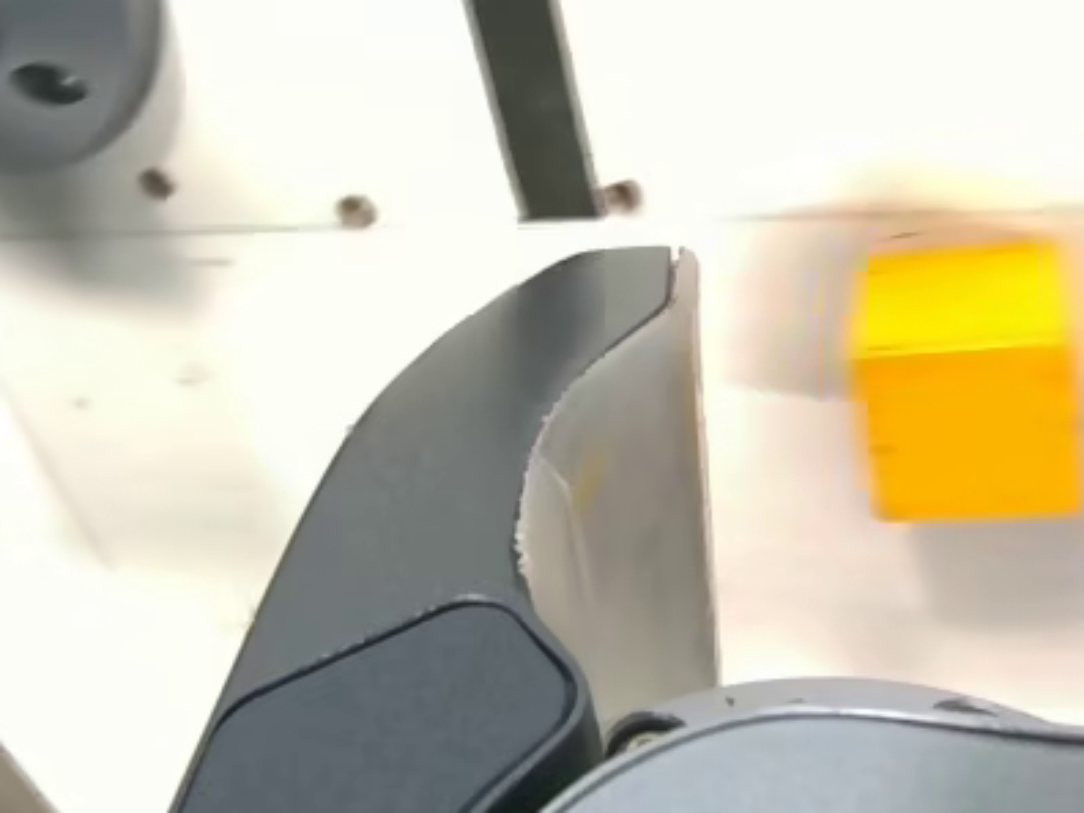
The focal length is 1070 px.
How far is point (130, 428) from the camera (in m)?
0.31
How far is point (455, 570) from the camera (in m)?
0.08
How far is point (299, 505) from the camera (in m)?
0.31
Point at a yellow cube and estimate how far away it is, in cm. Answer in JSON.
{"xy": [962, 351], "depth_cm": 19.0}
